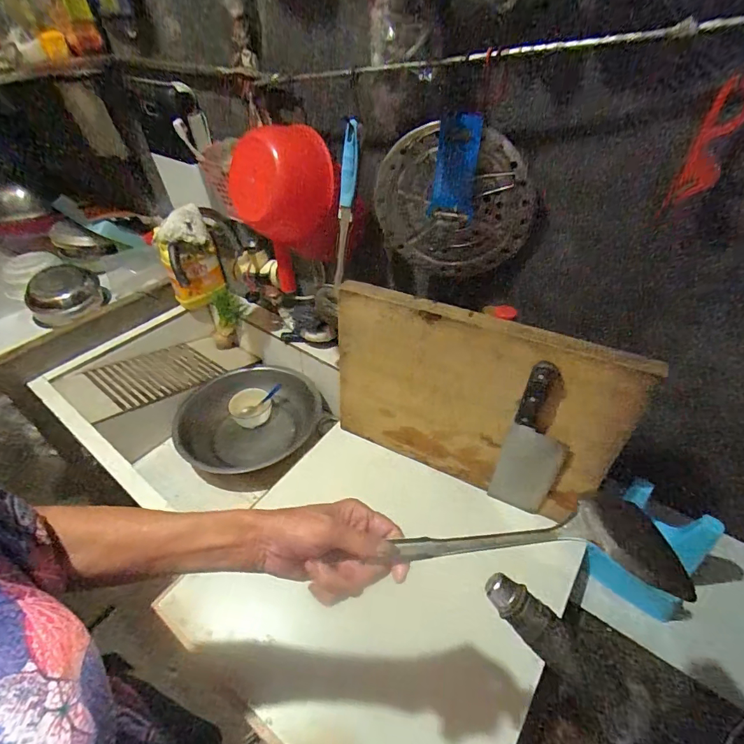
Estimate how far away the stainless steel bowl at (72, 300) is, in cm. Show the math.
Opposite edges: (29, 310), (98, 276)
True span ≈ 22.9 cm
Span in pixels = √((98 − 29)² + (310 − 276)²) = 77 px
Focal length ≈ 420 px
Distance from the camera = focal length × true span ÷ span in pixels = 420 × 22.9 ÷ 77 = 124.9 cm
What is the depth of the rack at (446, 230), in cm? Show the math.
Opposite edges: (373, 199), (538, 199)
True span ≈ 23.9 cm
Span in pixels = 538 − 373 = 165 px
Distance from the camera = focal length × true span ÷ span in pixels = 420 × 23.9 ÷ 165 = 60.8 cm
